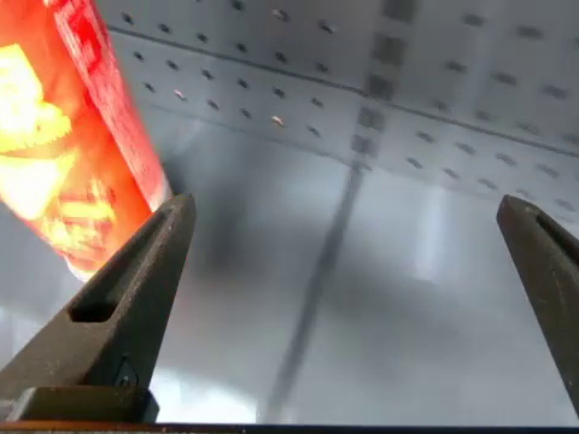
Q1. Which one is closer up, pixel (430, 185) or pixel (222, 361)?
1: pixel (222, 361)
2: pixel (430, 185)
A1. 1: pixel (222, 361)

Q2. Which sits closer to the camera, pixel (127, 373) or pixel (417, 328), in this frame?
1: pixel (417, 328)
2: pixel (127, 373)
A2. 2: pixel (127, 373)

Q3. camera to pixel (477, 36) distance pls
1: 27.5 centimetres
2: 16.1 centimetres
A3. 2: 16.1 centimetres

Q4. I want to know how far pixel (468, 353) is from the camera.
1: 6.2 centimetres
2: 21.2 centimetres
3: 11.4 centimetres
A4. 2: 21.2 centimetres

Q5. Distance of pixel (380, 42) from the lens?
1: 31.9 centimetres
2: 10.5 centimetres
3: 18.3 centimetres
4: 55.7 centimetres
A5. 3: 18.3 centimetres

